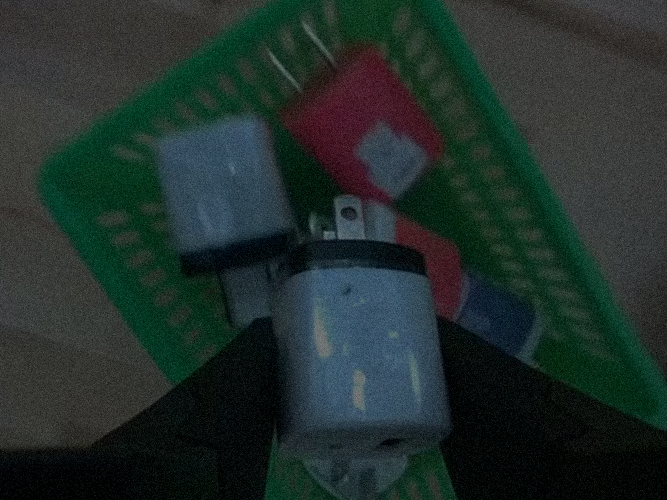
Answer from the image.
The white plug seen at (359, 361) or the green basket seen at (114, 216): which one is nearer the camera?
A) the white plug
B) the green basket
A
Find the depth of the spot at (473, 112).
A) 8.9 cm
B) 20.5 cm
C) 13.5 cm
C
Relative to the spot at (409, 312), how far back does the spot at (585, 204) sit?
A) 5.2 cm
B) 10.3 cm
B
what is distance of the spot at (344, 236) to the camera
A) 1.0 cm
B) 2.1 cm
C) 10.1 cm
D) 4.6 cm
C
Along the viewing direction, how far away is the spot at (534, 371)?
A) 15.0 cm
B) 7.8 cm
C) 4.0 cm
B
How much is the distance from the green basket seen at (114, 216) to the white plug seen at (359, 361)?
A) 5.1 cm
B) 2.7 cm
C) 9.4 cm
C
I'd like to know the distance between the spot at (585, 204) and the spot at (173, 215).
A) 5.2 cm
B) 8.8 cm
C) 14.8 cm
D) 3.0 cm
C
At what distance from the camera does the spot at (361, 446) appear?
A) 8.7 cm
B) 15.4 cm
A
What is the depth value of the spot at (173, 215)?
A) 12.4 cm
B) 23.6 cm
A
